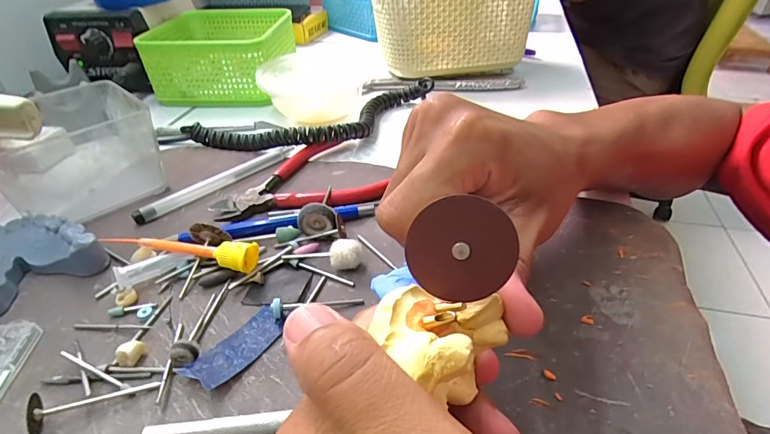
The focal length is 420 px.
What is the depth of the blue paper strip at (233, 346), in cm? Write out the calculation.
Edge pixels: (196, 380), (279, 319)
True size across the line of sight ≈ 4.9 cm
Apparent size = √((279 - 196)² + (380 - 319)²) = 103 px
Depth = focal length × true size / apparent size = 420 × 4.9 / 103 = 20.0 cm
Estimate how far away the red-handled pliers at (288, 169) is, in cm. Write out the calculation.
Edge pixels: (208, 208), (388, 182)
True size across the line of sight ≈ 12.8 cm
Apparent size = √((388 - 208)² + (208 - 182)²) = 182 px
Depth = focal length × true size / apparent size = 420 × 12.8 / 182 = 29.5 cm
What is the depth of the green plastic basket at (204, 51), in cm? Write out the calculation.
Edge pixels: (134, 45), (296, 43)
True size across the line of sight ≈ 17.9 cm
Apparent size = √((296 - 134)² + (45 - 43)²) = 162 px
Depth = focal length × true size / apparent size = 420 × 17.9 / 162 = 46.4 cm
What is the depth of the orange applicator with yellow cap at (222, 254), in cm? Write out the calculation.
Edge pixels: (98, 241), (259, 256)
True size across the line of sight ≈ 9.3 cm
Apparent size = √((259 - 98)² + (256 - 241)²) = 162 px
Depth = focal length × true size / apparent size = 420 × 9.3 / 162 = 24.1 cm
